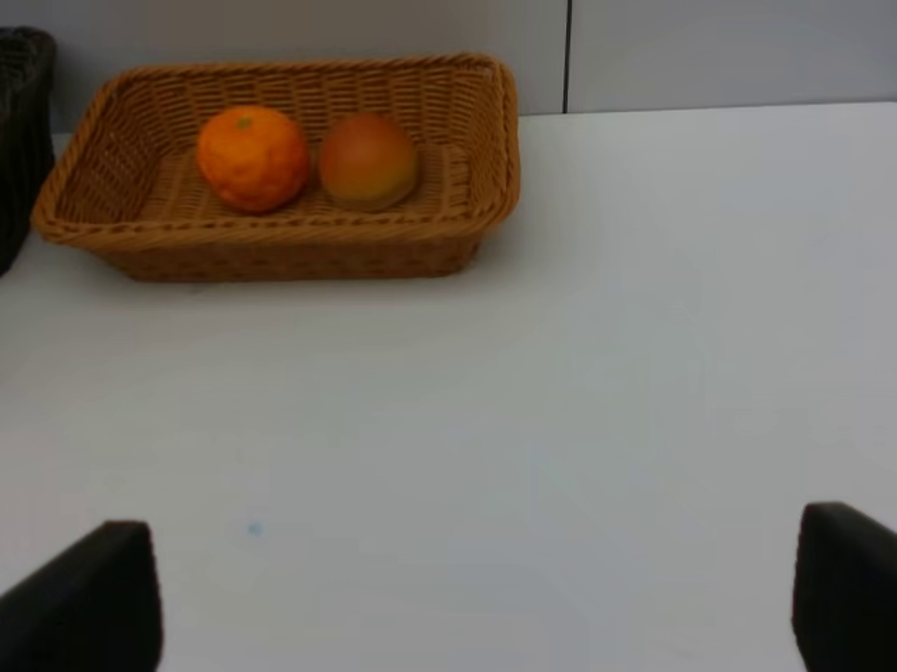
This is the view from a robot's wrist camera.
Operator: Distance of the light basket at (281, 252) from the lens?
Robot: 52.8 centimetres.
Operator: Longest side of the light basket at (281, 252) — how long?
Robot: 30.1 centimetres.
